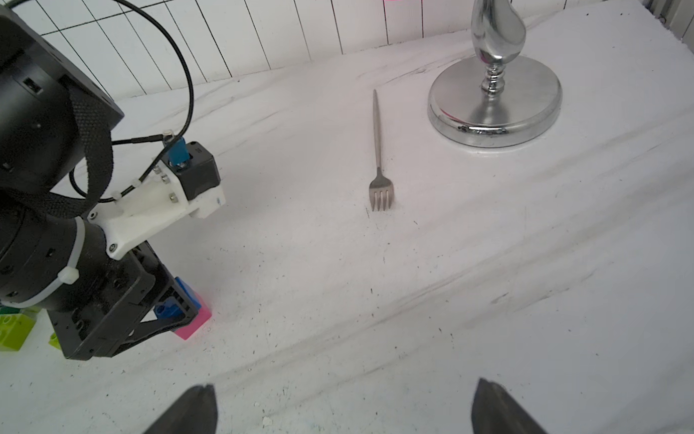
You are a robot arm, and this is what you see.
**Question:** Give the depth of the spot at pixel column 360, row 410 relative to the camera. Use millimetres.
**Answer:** around 257 millimetres

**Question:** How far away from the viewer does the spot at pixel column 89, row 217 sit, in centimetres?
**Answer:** around 22.8 centimetres

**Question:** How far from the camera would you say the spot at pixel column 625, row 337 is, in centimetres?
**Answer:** around 25.0 centimetres

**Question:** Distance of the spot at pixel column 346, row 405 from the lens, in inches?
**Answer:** around 10.3 inches

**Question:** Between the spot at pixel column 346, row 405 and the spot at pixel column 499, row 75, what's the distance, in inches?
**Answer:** around 13.9 inches

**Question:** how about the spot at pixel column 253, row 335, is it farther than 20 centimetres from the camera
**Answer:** yes

